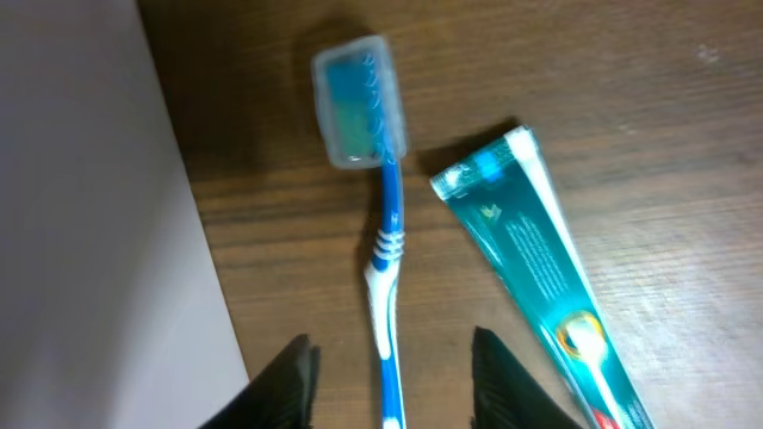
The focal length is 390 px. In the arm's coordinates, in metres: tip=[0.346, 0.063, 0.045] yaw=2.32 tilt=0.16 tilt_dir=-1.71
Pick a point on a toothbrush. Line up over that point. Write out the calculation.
Toothbrush: pixel (383, 269)
Going straight down, the gripper lands at: (392, 265)
Gap right in the image: about -0.004 m
Gap up in the image: about -0.002 m
Image right, in the arm's axes = (cos(yaw), sin(yaw)) = (cos(2.32), sin(2.32)) = (-0.681, 0.732)
Image up, in the arm's axes = (-sin(yaw), cos(yaw)) = (-0.732, -0.681)
Move = gap right * image right + gap up * image up = -0.004 * (-0.681, 0.732) + (-0.002) * (-0.732, -0.681) = (0.004, -0.002) m
Target = tip + move = (0.346, 0.063) + (0.004, -0.002) = (0.350, 0.061) m
Distance to move = sqrt(0.004^2 + (-0.002)^2) = 0.004 m
Already lined up (within 0.02 m)? 0.004 < 0.02, so yes
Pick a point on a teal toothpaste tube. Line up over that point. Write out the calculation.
Teal toothpaste tube: pixel (494, 188)
Going straight down, the gripper lands at: (392, 265)
Gap right in the image: about 0.031 m
Gap up in the image: about 0.032 m
Image right, in the arm's axes = (cos(yaw), sin(yaw)) = (cos(2.32), sin(2.32)) = (-0.681, 0.732)
Image up, in the arm's axes = (-sin(yaw), cos(yaw)) = (-0.732, -0.681)
Move = gap right * image right + gap up * image up = 0.031 * (-0.681, 0.732) + 0.032 * (-0.732, -0.681) = (-0.045, 0.001) m
Target = tip + move = (0.346, 0.063) + (-0.045, 0.001) = (0.301, 0.064) m
Distance to move = sqrt((-0.045)^2 + 0.001^2) = 0.045 m
Already lined up (within 0.02 m)? 0.045 >= 0.02, so no
